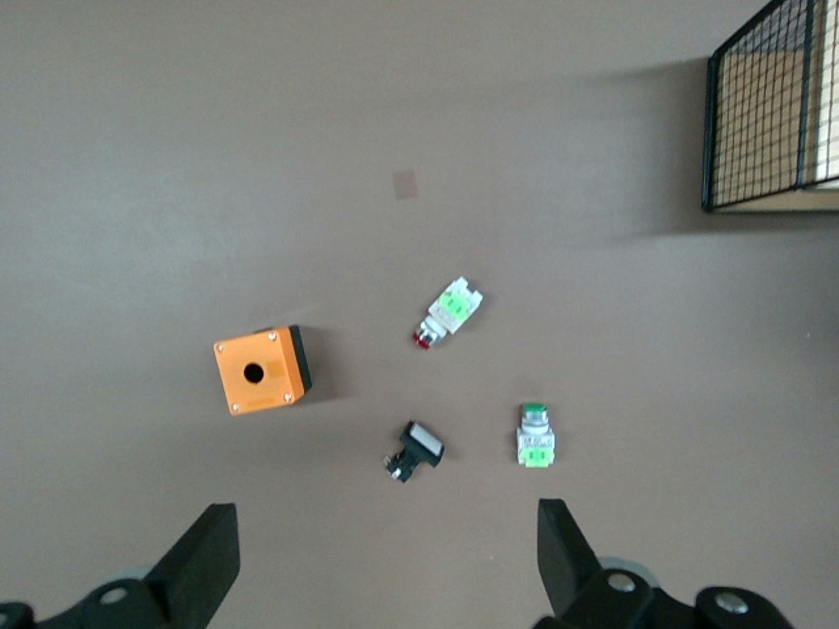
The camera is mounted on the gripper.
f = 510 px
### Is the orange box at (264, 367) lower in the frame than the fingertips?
No.

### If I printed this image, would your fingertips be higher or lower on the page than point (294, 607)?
Higher.

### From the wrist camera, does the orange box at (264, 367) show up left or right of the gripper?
Left.

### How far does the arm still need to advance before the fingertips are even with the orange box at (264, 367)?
Roughly 13.9 inches.

